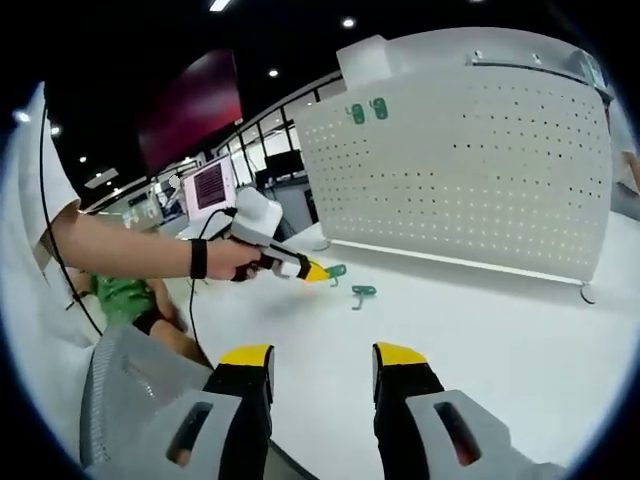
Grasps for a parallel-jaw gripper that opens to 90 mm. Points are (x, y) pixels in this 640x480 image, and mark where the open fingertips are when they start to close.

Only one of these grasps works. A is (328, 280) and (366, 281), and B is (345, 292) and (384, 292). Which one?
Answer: B

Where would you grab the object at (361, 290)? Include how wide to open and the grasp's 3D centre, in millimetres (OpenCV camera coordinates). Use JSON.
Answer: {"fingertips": [[344, 292], [386, 294]], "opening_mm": 77, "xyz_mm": [72, 80, 362]}

